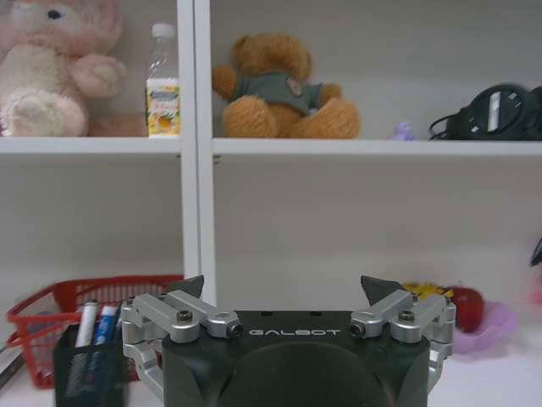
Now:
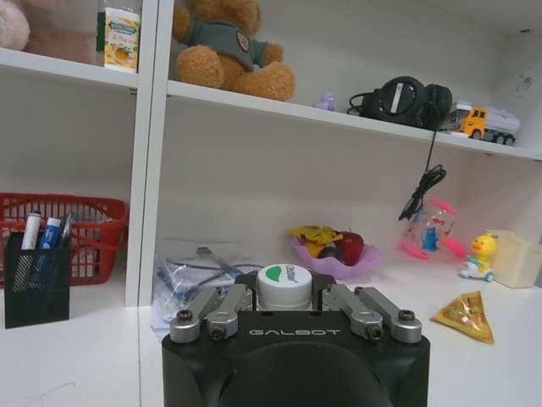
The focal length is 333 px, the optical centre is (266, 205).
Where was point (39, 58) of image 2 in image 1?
[82, 141]
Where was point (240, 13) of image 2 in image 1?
[288, 59]
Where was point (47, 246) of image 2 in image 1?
[103, 339]
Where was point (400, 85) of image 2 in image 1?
[496, 95]
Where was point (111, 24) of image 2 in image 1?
[152, 94]
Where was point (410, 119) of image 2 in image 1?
[519, 134]
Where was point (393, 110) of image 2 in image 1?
[492, 127]
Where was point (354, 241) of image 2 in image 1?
[469, 298]
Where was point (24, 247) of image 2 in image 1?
[78, 343]
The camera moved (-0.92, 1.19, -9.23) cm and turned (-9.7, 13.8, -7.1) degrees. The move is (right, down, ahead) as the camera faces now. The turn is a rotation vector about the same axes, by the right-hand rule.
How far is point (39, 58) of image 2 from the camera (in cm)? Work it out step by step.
Same point in image 1: (82, 141)
Lens distortion: small
Without the rotation = (82, 141) rotated by (9.7, -13.8, 7.1) degrees = (-42, 26)
Shift in x = -42 - 39 = -81 px
Pixels from centre = -42 - 266 = -308 px
Depth = (focal length * move right - pixels from centre * move ahead) / shift = (333 * (-0.92) - (-308) * (-9.23)) / (-81) = (-306.36 - 2842.84) / (-81) = -3149.2 / (-81) = 38.9 cm
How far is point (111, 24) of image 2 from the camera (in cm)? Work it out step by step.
Same point in image 1: (152, 94)
Lens distortion: small
Without the rotation = (152, 94) rotated by (9.7, -13.8, 7.1) degrees = (60, -15)
Shift in x = 60 - 111 = -51 px
Pixels from centre = 60 - 266 = -206 px
Depth = (focal length * move right - pixels from centre * move ahead) / shift = (333 * (-0.92) - (-206) * (-9.23)) / (-51) = (-306.36 - 1901.38) / (-51) = -2207.74 / (-51) = 43.3 cm
